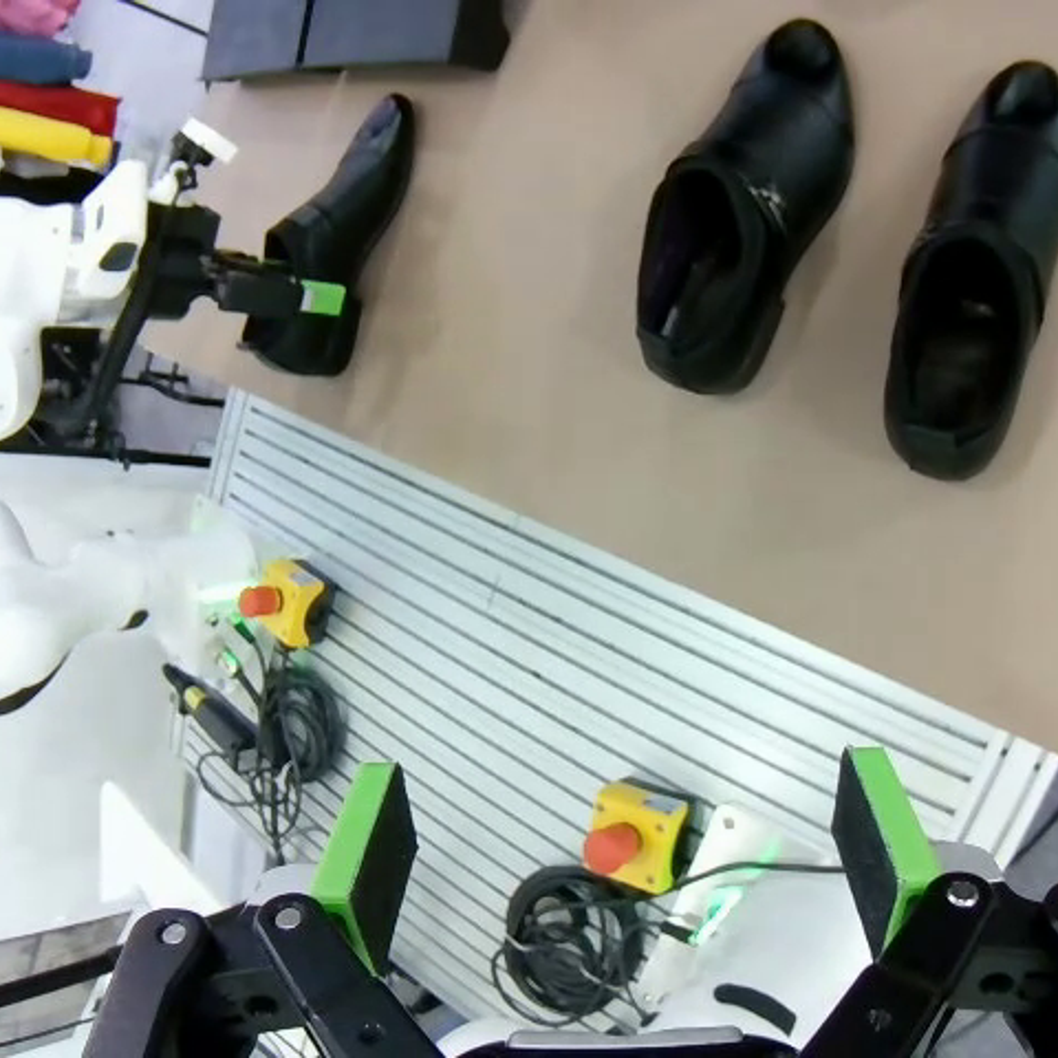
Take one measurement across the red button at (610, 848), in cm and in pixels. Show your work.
True size ≈ 4.9 cm
Endpoints: (585, 861), (638, 834)
Size in pixels = √((638 − 585)² + (861 − 834)²) = 59 px
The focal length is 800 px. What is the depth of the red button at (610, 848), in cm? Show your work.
Depth = focal length × true size / size in pixels = 800 × 4.9 / 59 = 66.4 cm
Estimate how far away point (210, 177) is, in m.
0.83
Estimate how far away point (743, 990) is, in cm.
44.7
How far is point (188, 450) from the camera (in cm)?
230.1
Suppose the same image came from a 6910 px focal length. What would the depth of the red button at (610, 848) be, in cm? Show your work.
Depth = focal length × true size / size in pixels = 6910 × 4.9 / 59 = 573.9 cm
